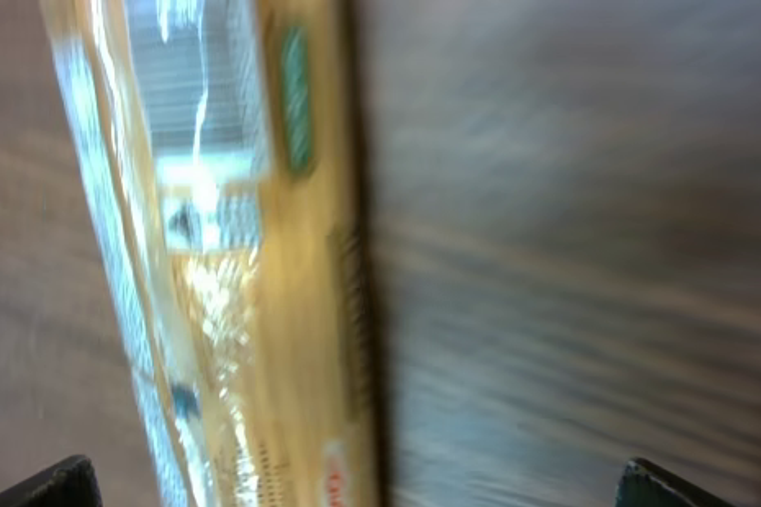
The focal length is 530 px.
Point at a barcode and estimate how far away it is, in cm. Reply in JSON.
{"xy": [193, 48], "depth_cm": 11.1}
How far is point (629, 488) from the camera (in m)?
0.091
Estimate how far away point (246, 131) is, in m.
0.117
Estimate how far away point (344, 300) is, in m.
0.142
